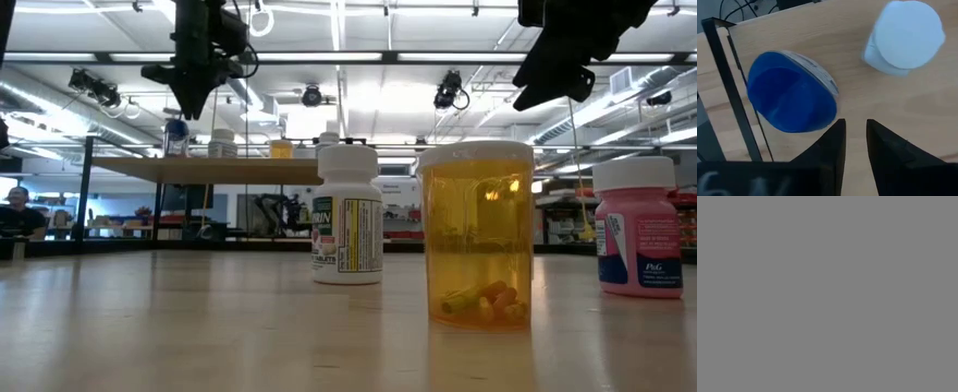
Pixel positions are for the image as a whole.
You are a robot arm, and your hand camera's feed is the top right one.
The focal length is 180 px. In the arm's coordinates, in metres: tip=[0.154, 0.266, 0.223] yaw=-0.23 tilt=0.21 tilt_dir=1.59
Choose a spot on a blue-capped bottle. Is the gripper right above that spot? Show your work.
Blue-capped bottle: pixel (790, 100)
Spot straight below the gripper: (855, 103)
Offset right in the image: about -0.043 m
Offset up in the image: about 0.017 m
Image right, in the arm's axes = (cos(yaw), sin(yaw)) = (cos(-0.23), sin(-0.23)) = (0.974, -0.228)
Image up, in the arm's axes = (-sin(yaw), cos(yaw)) = (0.228, 0.974)
Move = offset right * image right + offset up * image up = -0.043 * (0.974, -0.228) + 0.017 * (0.228, 0.974) = (-0.038, 0.026) m
Goal = tip + move = (0.154, 0.266) + (-0.038, 0.026) = (0.116, 0.292) m
Distance to move = sqrt((-0.038)^2 + 0.026^2) = 0.046 m
Lined up (within 0.02 m)? 0.046 >= 0.02, so no
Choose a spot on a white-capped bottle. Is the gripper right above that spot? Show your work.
White-capped bottle: pixel (905, 35)
Spot straight below the gripper: (855, 103)
Offset right in the image: about 0.027 m
Offset up in the image: about 0.055 m
Image right, in the arm's axes = (cos(yaw), sin(yaw)) = (cos(-0.23), sin(-0.23)) = (0.974, -0.228)
Image up, in the arm's axes = (-sin(yaw), cos(yaw)) = (0.228, 0.974)
Move = offset right * image right + offset up * image up = 0.027 * (0.974, -0.228) + 0.055 * (0.228, 0.974) = (0.039, 0.047) m
Goal = tip + move = (0.154, 0.266) + (0.039, 0.047) = (0.193, 0.313) m
Distance to move = sqrt(0.039^2 + 0.047^2) = 0.061 m
Lined up (within 0.02 m)? 0.061 >= 0.02, so no
